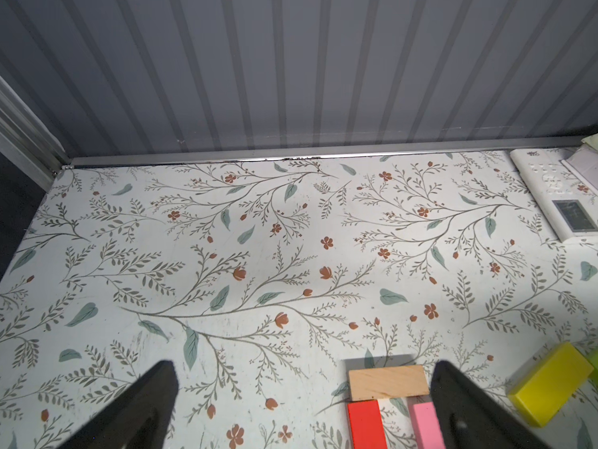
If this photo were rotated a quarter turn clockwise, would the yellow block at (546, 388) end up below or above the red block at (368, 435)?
below
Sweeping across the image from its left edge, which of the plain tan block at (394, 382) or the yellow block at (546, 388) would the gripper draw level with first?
the plain tan block
